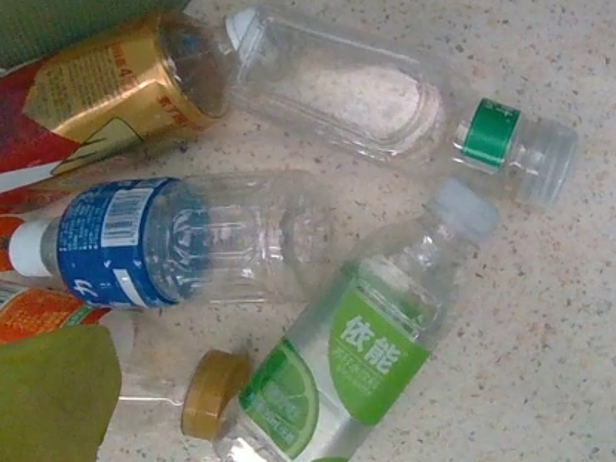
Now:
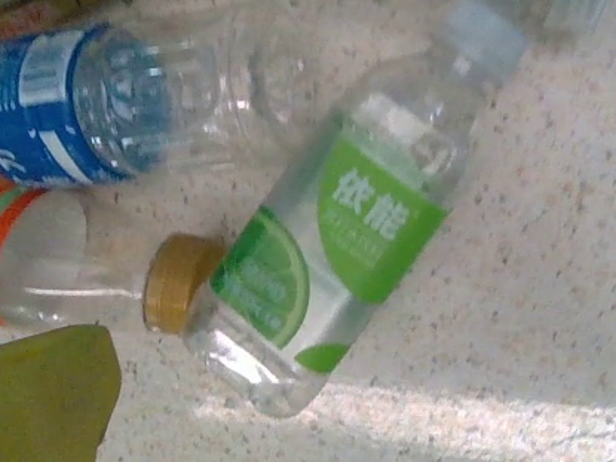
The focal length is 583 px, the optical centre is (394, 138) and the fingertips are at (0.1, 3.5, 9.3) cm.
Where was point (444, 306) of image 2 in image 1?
[429, 424]
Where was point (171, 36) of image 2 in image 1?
[223, 199]
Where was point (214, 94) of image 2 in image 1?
[253, 246]
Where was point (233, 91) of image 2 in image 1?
[268, 244]
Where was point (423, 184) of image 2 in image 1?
[412, 330]
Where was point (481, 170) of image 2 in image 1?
[463, 309]
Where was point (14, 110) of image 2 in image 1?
[95, 250]
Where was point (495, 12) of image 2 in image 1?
[473, 193]
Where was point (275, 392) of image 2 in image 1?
out of view
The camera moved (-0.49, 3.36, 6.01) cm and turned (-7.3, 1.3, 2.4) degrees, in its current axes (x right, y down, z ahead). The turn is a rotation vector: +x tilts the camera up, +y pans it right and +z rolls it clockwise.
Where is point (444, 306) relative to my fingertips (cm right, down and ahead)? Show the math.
Match in image 1: (429, 424)
Lens distortion: small, but the point shifts too little to triangulate reliably
Estimated depth ≈ 24.2 cm
Right of the camera = (x − centre x) × depth ÷ focal length = (444 − 394) × 24.2 ÷ 583 = 2.1 cm
Down from the camera = (y − centre y) × depth ÷ focal length = (306 − 138) × 24.2 ÷ 583 = 7.0 cm
Offset = (right, down, depth) − fingertips = (2.1, 7.0, 24.2) − (0.1, 3.5, 9.3) = (2.0, 3.5, 14.9) cm
Would closing now pinch that exact spot? no
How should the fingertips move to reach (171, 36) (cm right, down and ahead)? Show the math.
Match in image 1: (223, 199)
Lens distortion: small
Corrected for the turn = (223, 199) rotated by (7.3, -1.3, -2.4) degrees = (211, 132)
Parallax in y = 132 − 36 = 96 px
Pixels from centre = 132 − 138 = -6 px
Depth = (focal length × move down − pixels from centre × move ahead) ÷ parallax = (583 × 3.36 − (-6) × 6.01) ÷ 96 = (1958.88 − (-36.06)) ÷ 96 = 1994.94 ÷ 96 = 20.8 cm
Right of the camera = (x − centre x) × depth ÷ focal length = (171 − 394) × 20.8 ÷ 583 = -8.0 cm
Down from the camera = (y − centre y) × depth ÷ focal length = (36 − 138) × 20.8 ÷ 583 = -3.6 cm
Offset = (right, down, depth) − fingertips = (-8.0, -3.6, 20.8) − (0.1, 3.5, 9.3) = (-8.1, -7.1, 11.5) cm
Would closing now pinch that exact spot? no
